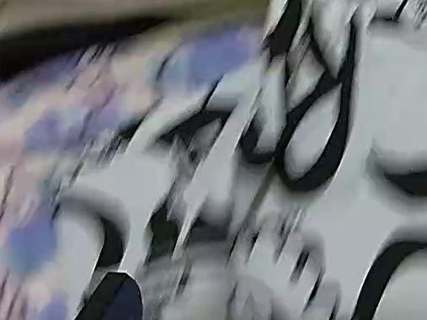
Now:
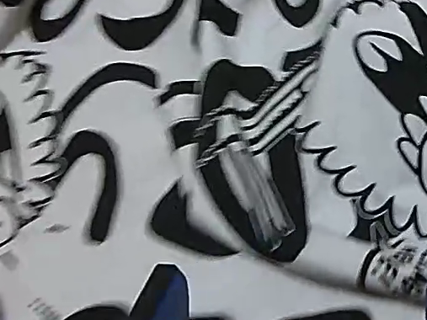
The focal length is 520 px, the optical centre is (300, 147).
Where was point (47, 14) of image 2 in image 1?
[296, 157]
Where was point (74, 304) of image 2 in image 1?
out of view
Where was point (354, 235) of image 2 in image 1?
out of view
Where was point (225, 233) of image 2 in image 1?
out of view
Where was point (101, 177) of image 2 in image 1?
out of view
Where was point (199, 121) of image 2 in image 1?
out of view
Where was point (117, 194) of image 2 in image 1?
out of view
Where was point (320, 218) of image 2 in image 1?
out of view
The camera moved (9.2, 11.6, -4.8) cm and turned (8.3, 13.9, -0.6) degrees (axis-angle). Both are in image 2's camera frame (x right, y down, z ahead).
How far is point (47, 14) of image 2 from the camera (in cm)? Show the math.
In image 1: (296, 157)
Lens distortion: too large to triangulate
Depth ≈ 27.2 cm
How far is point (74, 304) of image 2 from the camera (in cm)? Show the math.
In image 1: out of view, so can't triangulate
Depth ≈ 17.1 cm
